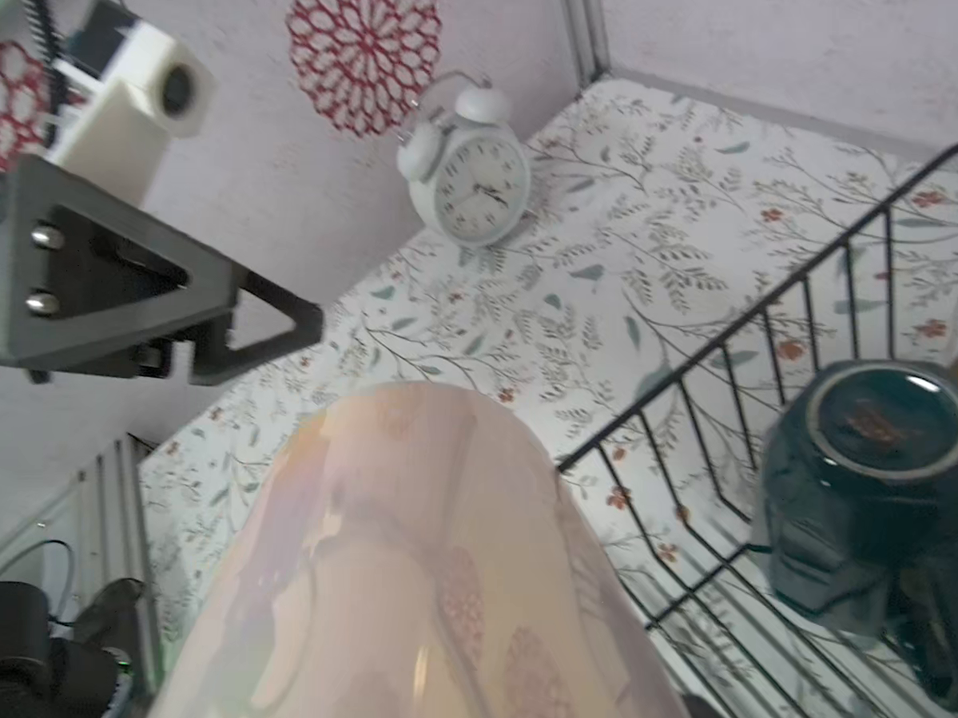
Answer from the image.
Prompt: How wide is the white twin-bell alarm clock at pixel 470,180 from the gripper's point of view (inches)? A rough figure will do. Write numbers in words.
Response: four inches

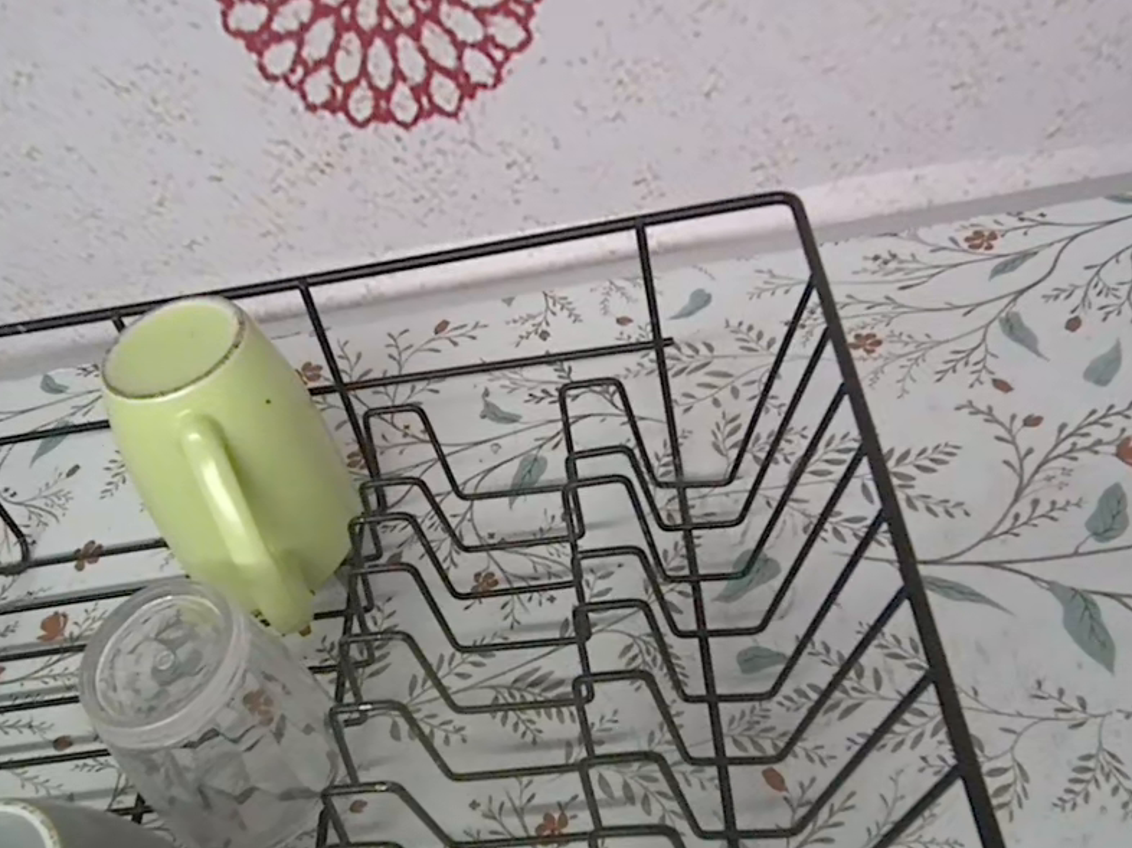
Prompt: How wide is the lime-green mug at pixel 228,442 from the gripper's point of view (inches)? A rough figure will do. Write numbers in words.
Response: three inches

